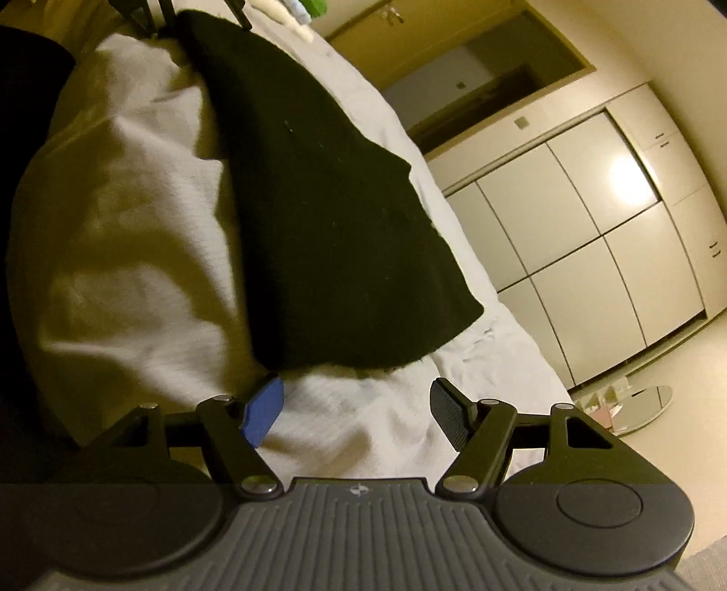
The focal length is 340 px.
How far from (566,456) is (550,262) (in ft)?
7.634

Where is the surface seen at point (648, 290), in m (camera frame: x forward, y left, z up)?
(1.738, -1.917, 0.134)

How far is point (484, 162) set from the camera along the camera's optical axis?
2.126 metres

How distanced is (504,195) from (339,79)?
71.47 inches

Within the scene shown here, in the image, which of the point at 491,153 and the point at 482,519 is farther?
the point at 491,153

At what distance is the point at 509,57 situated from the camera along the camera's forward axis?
2.604 m

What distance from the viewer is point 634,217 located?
5.700ft

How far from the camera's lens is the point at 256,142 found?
192mm

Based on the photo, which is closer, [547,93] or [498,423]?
[498,423]

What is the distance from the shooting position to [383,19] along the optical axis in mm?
1598

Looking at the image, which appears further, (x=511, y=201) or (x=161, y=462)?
(x=511, y=201)

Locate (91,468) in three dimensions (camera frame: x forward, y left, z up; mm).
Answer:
(49, 58, -34)

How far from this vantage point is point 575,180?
6.230 ft

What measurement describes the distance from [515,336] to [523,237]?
1.619 m

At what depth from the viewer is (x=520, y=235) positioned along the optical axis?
2103 mm

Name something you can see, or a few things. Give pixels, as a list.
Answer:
- white bed (364,409)

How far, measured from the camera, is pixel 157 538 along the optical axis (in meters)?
0.038

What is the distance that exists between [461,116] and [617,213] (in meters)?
2.049
